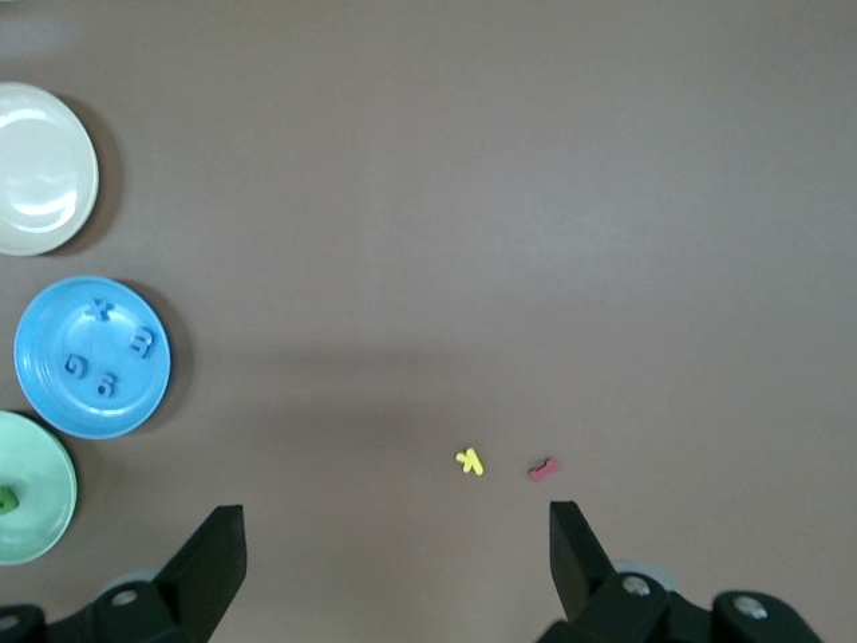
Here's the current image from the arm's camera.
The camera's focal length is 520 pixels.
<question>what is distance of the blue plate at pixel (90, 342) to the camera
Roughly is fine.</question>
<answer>64cm</answer>
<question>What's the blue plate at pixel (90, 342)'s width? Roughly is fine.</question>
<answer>19cm</answer>
